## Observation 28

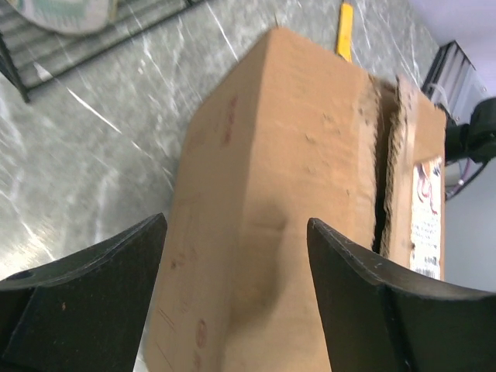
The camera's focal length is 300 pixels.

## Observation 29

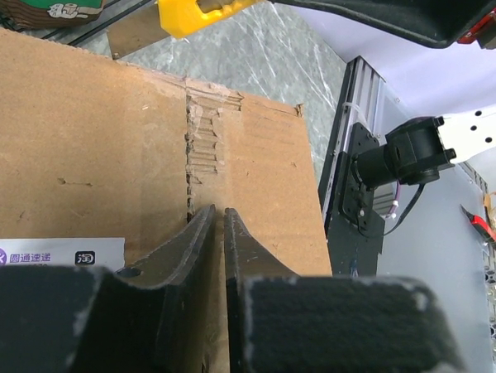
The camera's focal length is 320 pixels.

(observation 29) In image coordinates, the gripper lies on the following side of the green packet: right.
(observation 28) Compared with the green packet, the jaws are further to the right in the image.
